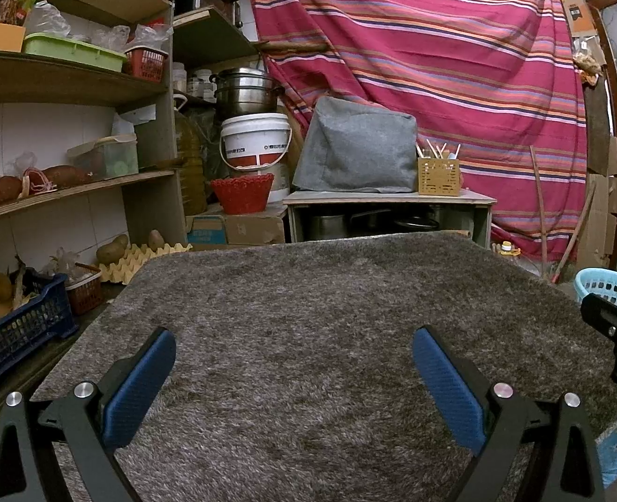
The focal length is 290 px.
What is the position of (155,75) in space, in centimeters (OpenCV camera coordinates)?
(-47.9, -55.9, 70.1)

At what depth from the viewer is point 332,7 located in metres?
1.020

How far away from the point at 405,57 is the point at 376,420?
144.5 cm

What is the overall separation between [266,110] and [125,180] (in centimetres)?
71.8

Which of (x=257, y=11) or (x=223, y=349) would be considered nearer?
(x=223, y=349)

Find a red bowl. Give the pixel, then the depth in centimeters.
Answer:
[241,192], 95.5 centimeters

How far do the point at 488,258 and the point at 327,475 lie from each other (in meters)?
0.485

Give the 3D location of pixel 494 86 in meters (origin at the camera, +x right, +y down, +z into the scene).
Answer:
(0.963, -0.832, 1.074)

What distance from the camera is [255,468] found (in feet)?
0.526

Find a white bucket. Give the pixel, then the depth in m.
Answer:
[255,142], 1.098 m

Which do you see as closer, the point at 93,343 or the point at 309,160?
the point at 93,343

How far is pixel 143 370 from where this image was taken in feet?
0.254

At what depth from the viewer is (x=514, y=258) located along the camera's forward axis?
3.604ft

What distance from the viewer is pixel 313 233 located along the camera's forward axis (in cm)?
112.7

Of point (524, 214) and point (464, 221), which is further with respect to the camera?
point (524, 214)

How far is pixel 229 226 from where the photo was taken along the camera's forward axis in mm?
929

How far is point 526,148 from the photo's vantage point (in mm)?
1153

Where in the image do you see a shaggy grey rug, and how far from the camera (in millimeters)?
(307, 325), 346 millimeters

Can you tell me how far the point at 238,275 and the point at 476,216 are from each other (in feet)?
2.948

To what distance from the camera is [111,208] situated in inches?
33.95
